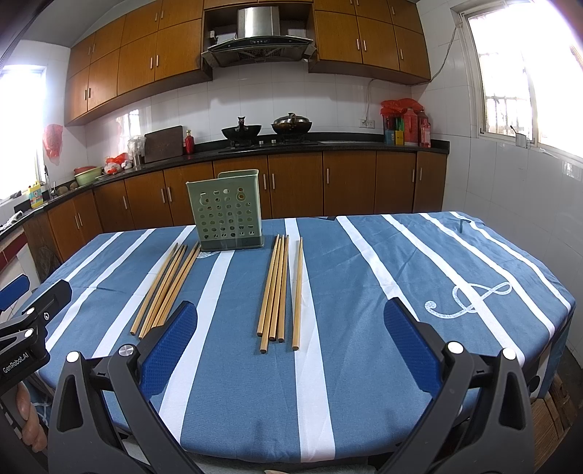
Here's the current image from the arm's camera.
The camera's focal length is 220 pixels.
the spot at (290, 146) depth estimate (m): 1.45
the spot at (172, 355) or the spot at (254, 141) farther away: spot at (254, 141)
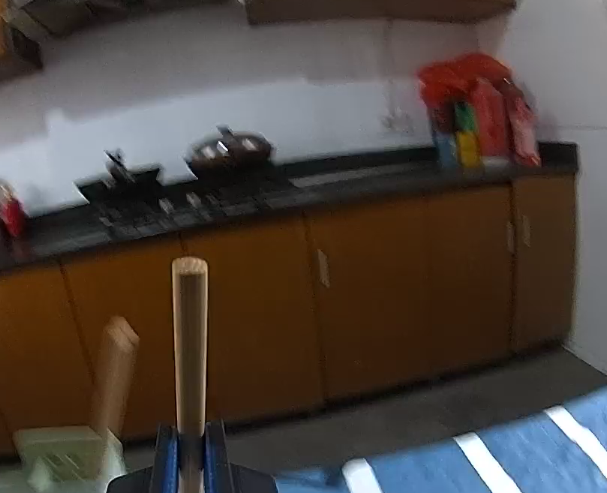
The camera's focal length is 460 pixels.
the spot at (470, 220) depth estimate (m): 1.55
